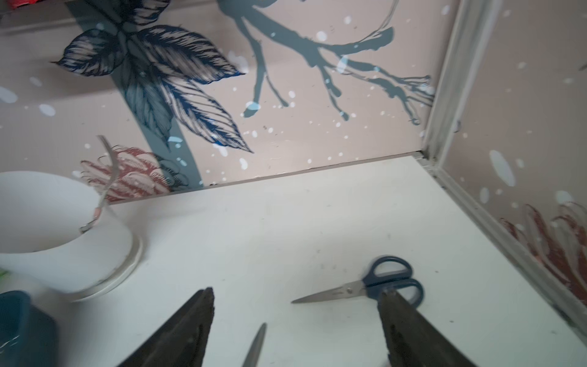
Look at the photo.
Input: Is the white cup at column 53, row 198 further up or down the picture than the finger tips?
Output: up
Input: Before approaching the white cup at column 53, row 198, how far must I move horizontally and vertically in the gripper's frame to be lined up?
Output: 35.8 centimetres to the left, then 6.8 centimetres down
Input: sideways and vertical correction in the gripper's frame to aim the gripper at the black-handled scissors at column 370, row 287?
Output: 10.1 centimetres to the right, then 15.0 centimetres down
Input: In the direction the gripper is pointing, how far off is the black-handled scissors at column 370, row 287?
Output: 12.5 centimetres
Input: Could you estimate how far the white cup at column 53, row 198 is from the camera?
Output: 30.5 centimetres
